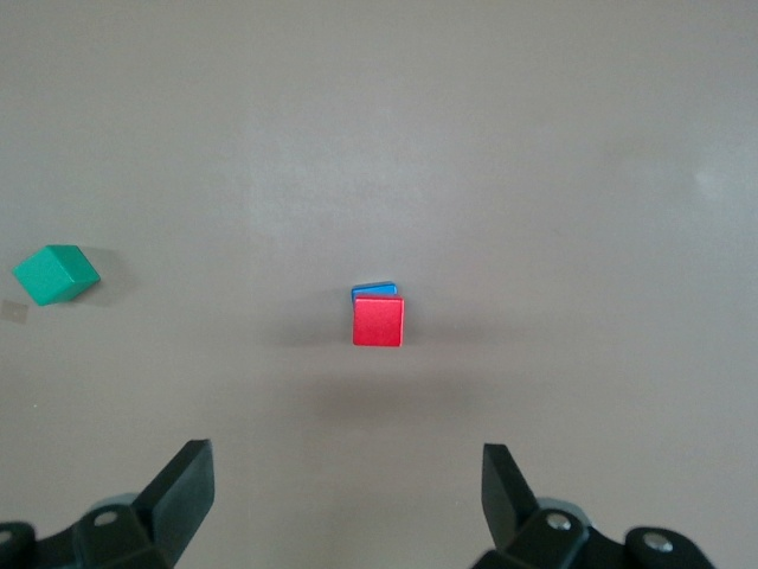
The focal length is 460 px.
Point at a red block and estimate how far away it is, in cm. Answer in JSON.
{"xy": [379, 320], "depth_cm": 45.7}
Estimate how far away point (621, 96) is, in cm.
54.3
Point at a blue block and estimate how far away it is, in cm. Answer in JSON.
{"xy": [373, 291], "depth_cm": 49.8}
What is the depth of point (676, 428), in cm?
58.6
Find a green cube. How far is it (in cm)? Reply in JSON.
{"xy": [55, 273], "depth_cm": 48.7}
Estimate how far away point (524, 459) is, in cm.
58.1
